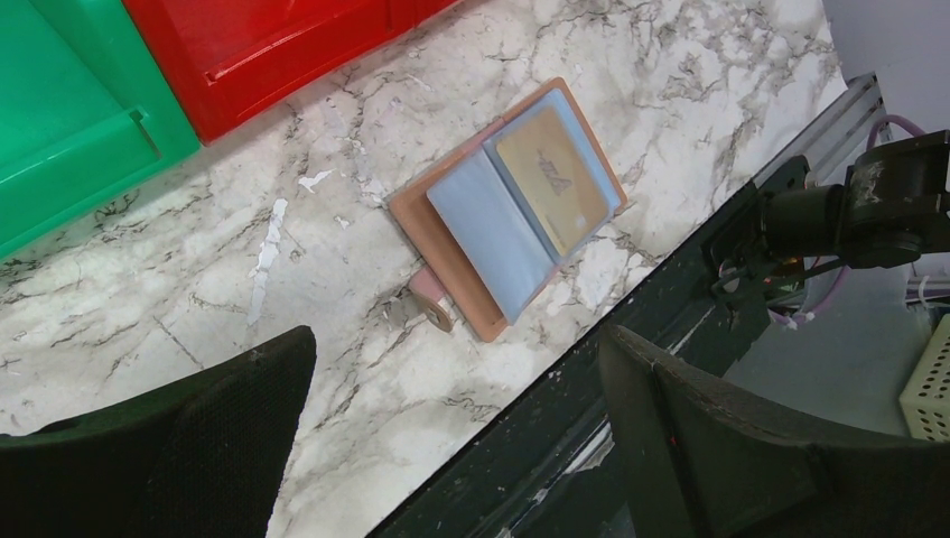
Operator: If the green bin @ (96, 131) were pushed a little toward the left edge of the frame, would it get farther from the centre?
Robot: Yes
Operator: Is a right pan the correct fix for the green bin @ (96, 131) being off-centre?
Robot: No
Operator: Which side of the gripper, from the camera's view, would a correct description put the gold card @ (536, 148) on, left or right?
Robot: Right
